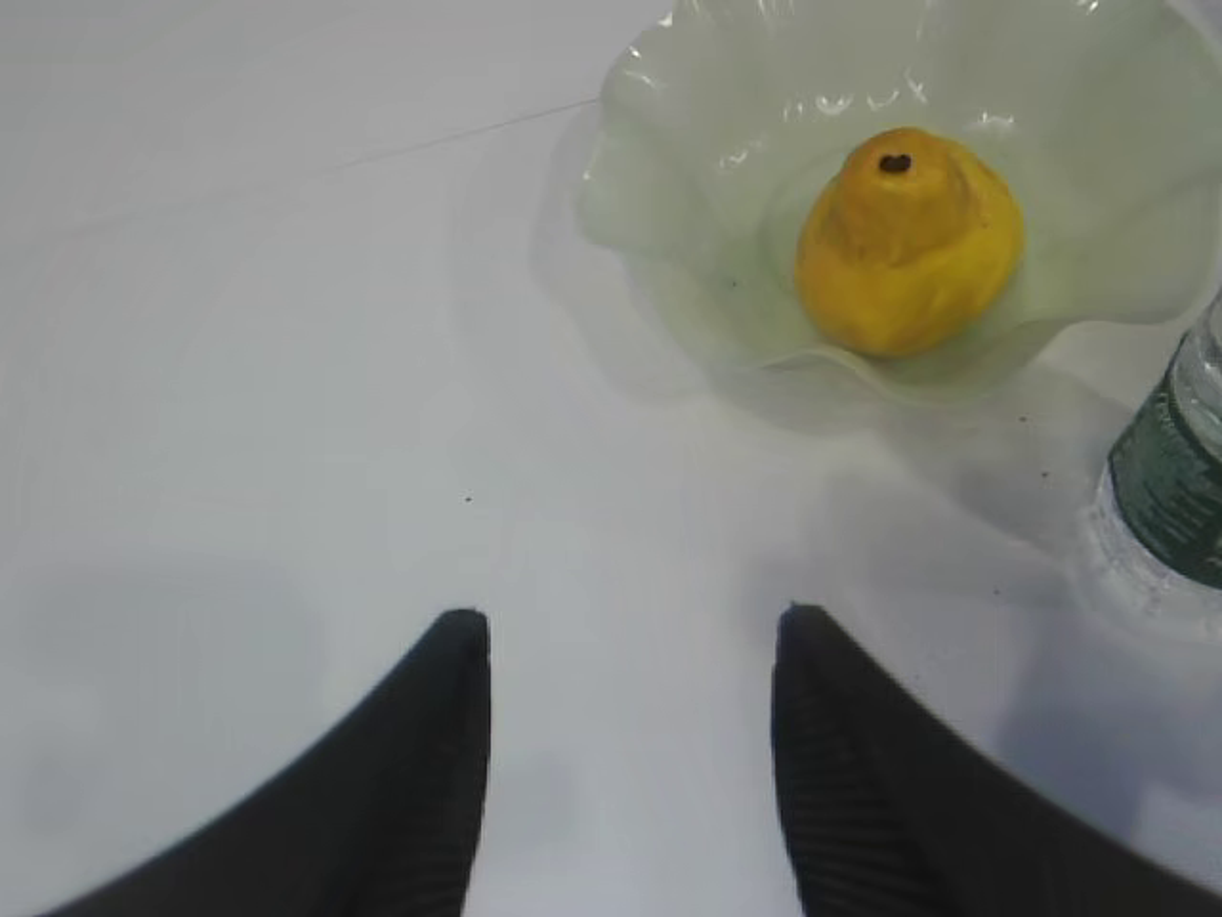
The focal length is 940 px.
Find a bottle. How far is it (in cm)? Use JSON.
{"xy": [1152, 572], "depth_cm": 27.0}
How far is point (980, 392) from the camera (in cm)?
27.0
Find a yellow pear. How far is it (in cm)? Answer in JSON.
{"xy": [909, 247], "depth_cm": 28.9}
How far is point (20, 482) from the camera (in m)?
0.38
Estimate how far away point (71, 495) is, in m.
0.38
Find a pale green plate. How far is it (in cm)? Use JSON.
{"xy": [736, 106], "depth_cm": 38.6}
